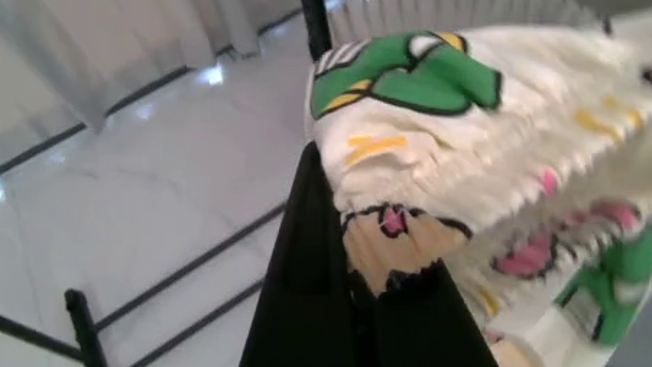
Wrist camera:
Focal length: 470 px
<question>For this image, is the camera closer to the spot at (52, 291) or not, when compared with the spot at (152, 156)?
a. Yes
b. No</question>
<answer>a.</answer>
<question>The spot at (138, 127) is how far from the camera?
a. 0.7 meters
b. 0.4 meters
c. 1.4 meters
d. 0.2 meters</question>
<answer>c.</answer>
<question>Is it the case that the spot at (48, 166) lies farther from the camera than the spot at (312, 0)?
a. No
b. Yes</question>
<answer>b.</answer>
